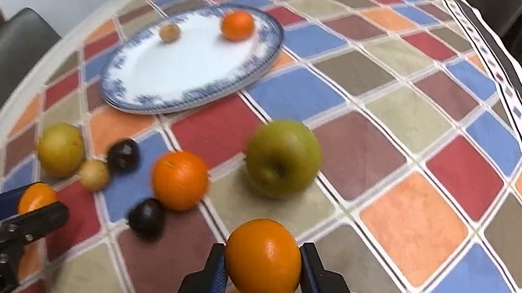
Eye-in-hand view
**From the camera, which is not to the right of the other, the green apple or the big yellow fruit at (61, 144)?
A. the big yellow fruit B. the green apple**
A

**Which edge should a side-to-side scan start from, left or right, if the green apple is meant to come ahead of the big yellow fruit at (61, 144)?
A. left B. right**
B

